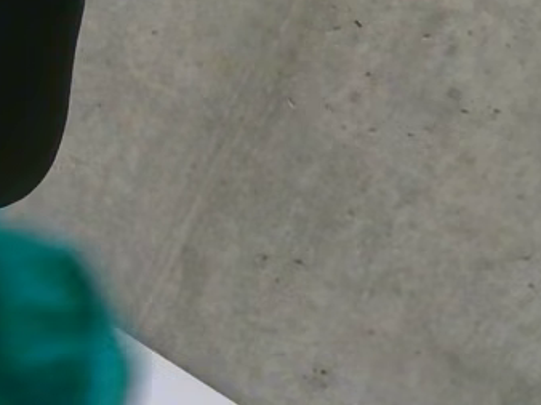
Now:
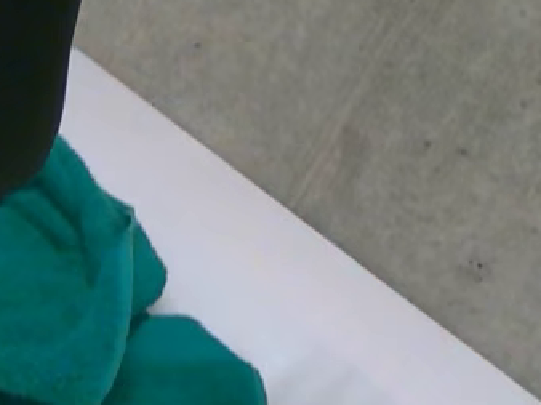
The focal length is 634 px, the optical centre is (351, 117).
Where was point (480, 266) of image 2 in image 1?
[324, 373]
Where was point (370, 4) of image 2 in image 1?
[201, 123]
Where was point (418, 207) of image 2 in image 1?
[261, 320]
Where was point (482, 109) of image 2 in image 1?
[314, 219]
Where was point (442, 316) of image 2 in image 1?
out of view
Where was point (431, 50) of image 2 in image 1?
[262, 165]
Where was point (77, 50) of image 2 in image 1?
out of view
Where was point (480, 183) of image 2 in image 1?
[318, 290]
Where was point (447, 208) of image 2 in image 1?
[288, 319]
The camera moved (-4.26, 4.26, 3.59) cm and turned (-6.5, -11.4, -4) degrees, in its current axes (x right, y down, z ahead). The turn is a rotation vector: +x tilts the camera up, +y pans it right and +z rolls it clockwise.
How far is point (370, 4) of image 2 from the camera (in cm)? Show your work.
In image 1: (201, 123)
Lens distortion: small
Without the rotation = (201, 123) rotated by (6.5, 11.4, 4) degrees = (332, 46)
Disparity in y = 46 - 4 = 42 px
Pixels from centre = 46 - 117 = -71 px
Depth = (focal length * move down - pixels from centre * move ahead) / disparity = (634 * 4.26 - (-71) * 3.59) / 42 = (2700.84 - (-254.89)) / 42 = 2955.73 / 42 = 70.4 cm
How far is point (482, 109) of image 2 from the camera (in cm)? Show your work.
In image 1: (314, 219)
Lens distortion: small
Without the rotation = (314, 219) rotated by (6.5, 11.4, 4) degrees = (436, 148)
Disparity in x = 436 - 482 = -46 px
Pixels from centre = 436 - 351 = 85 px
Depth = (focal length * move right - pixels from centre * move ahead) / disparity = (634 * (-4.26) - 85 * 3.59) / (-46) = (-2700.84 - 305.15) / (-46) = -3005.99 / (-46) = 65.3 cm
